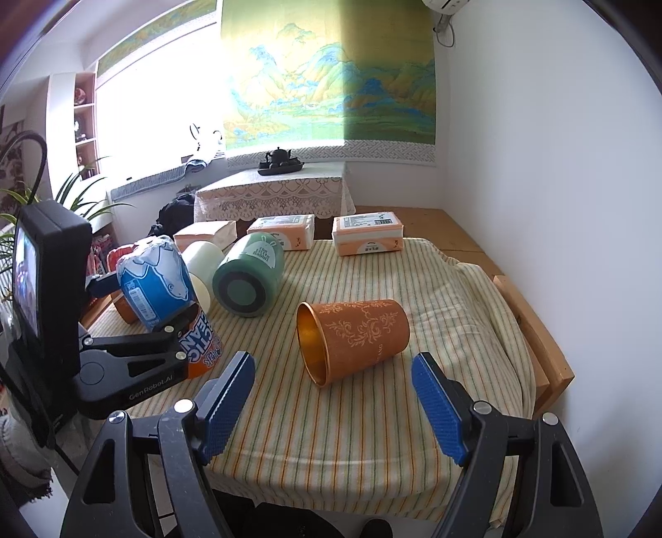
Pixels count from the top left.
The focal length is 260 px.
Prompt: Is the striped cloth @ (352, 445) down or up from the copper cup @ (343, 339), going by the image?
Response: down

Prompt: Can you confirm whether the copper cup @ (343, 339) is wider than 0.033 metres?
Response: yes

